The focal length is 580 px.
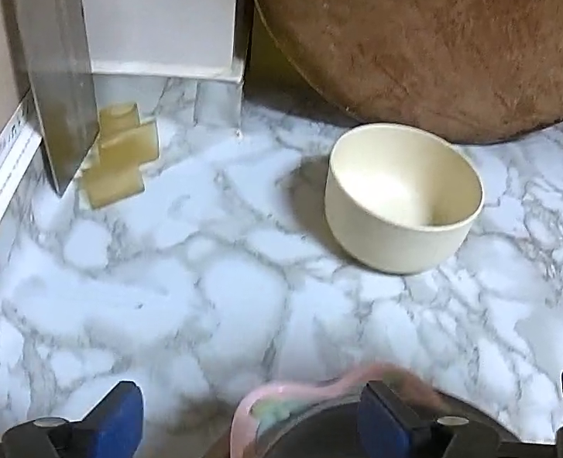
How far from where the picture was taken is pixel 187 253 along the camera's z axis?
0.404 metres

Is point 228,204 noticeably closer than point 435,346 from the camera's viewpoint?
No

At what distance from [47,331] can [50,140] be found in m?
0.141

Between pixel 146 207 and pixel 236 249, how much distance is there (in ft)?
0.260

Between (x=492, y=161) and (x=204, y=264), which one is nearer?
(x=204, y=264)

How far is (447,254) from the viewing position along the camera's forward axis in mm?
398

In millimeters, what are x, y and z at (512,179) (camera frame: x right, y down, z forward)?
(217, -48, 515)

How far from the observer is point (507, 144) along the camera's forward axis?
1.824ft

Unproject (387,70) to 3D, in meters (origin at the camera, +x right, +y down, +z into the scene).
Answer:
(0.091, -0.135, 0.477)

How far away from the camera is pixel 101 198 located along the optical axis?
425mm

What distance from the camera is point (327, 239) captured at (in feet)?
1.410

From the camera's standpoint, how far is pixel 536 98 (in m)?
0.499

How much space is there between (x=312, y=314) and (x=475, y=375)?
4.56 inches

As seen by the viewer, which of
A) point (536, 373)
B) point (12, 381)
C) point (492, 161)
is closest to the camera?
point (12, 381)

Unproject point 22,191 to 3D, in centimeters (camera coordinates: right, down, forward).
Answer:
(-18.0, -2.7, 37.7)

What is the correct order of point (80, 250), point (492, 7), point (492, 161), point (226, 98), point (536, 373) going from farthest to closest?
1. point (492, 161)
2. point (226, 98)
3. point (492, 7)
4. point (80, 250)
5. point (536, 373)

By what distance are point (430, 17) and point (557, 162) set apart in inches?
8.74

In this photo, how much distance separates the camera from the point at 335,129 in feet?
1.755

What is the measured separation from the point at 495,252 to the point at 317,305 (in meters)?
0.161

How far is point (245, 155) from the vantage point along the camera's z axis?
490mm

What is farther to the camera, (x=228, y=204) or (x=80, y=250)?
(x=228, y=204)

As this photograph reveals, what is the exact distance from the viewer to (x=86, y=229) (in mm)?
411

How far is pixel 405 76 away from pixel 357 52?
0.163ft
